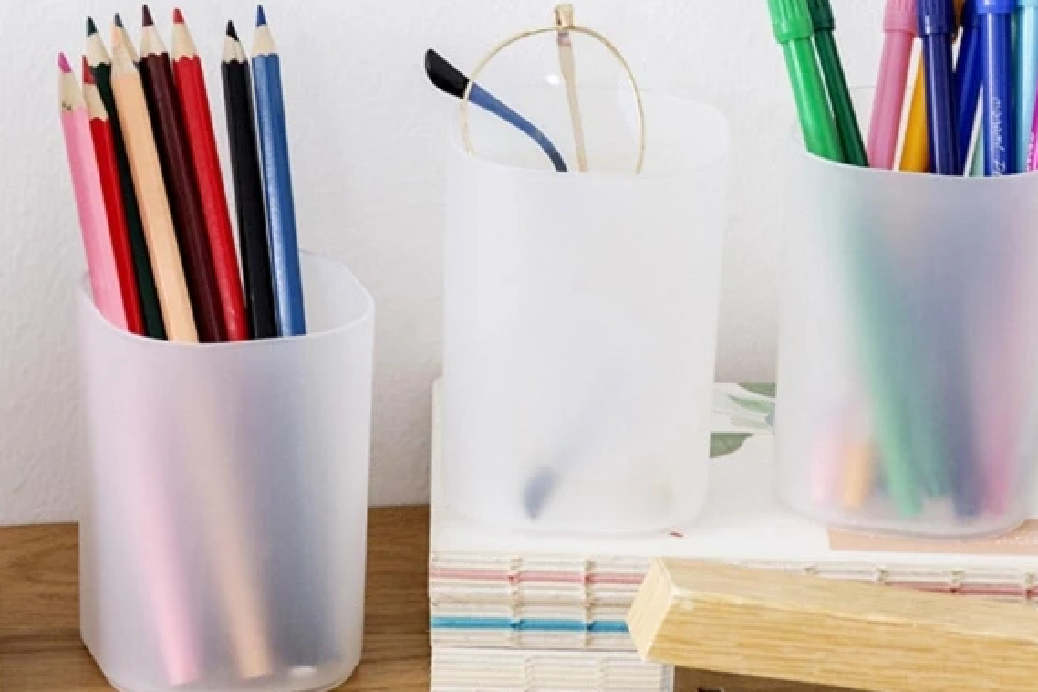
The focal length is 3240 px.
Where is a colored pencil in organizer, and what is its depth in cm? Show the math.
Location: (208, 176)
Endpoints: (179, 8), (238, 340)
Apparent size = √((238 − 179)² + (340 − 8)²) = 337 px
Real size ≈ 8.9 cm
Distance from the camera = focal length × real size / apparent size = 3240 × 8.9 / 337 = 85.6 cm
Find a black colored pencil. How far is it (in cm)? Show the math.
Location: (249, 187)
Endpoints: (230, 22), (263, 333)
Apparent size = √((263 − 230)² + (333 − 22)²) = 313 px
Real size ≈ 8.3 cm
Distance from the camera = focal length × real size / apparent size = 3240 × 8.3 / 313 = 85.9 cm
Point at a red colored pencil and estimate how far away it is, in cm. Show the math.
Location: (181, 183)
Endpoints: (145, 8), (214, 340)
Apparent size = √((214 − 145)² + (340 − 8)²) = 339 px
Real size ≈ 9.0 cm
Distance from the camera = focal length × real size / apparent size = 3240 × 9.0 / 339 = 86.0 cm
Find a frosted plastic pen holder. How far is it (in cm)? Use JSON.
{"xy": [228, 503], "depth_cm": 85.1}
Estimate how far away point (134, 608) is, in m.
0.860
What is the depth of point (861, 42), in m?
0.981
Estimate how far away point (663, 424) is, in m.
0.883
